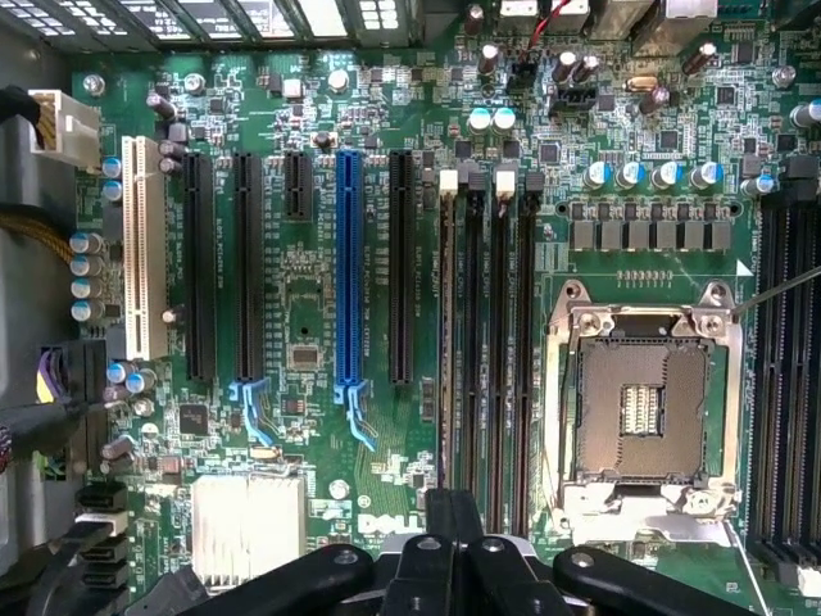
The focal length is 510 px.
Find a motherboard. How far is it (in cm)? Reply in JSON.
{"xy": [380, 276], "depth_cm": 20.4}
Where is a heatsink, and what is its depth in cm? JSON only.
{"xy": [246, 516], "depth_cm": 20.4}
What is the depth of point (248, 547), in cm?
20.6
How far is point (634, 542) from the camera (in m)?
0.205
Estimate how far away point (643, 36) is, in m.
0.183
